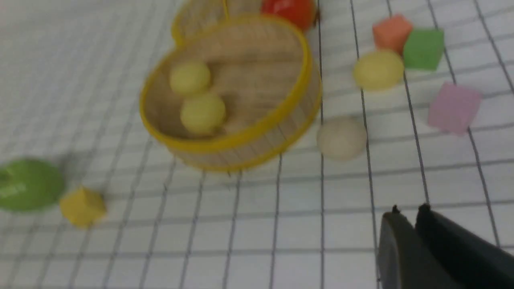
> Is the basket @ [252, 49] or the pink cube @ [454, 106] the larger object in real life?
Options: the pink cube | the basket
the basket
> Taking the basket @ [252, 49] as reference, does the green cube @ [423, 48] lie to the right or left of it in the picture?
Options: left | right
right
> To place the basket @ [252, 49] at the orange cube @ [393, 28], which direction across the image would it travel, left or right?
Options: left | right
right
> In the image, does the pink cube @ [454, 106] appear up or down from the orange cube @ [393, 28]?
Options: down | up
down
